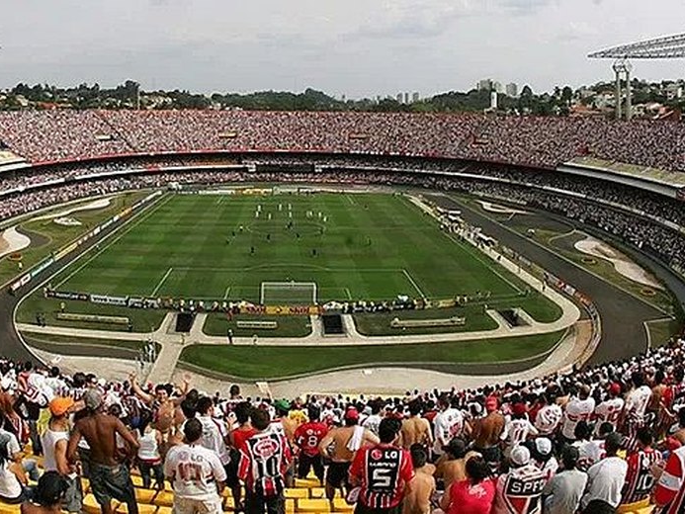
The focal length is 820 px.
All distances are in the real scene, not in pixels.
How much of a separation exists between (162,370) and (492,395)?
18.3 metres

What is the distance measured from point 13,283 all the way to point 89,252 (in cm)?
851

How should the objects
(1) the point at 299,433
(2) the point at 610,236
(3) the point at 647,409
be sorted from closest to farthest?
(1) the point at 299,433, (3) the point at 647,409, (2) the point at 610,236

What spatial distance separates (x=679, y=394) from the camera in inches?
638

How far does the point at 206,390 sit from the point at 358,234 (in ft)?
101

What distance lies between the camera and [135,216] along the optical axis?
69088mm

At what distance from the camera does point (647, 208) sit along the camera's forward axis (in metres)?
62.5

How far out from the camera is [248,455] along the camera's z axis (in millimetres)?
8919

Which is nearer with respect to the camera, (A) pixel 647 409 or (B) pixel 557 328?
(A) pixel 647 409

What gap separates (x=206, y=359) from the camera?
115 ft

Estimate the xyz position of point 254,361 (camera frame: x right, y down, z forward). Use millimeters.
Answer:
(-3746, 4444, 34920)

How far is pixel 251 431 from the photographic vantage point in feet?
30.1

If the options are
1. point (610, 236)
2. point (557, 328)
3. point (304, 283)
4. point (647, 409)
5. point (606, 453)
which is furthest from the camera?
point (610, 236)

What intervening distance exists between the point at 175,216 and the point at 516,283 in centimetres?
3284

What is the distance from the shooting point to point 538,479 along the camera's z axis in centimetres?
827

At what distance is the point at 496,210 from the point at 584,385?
182 ft

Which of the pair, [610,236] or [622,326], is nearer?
[622,326]

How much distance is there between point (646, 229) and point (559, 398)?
4546cm

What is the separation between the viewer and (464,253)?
54575mm

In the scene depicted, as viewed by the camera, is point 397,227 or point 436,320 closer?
point 436,320

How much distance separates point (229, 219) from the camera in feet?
222

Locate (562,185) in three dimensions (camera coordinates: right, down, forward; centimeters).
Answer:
(2098, -682, 7743)

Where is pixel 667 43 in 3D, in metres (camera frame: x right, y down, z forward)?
(31.27, -20.48, 78.05)
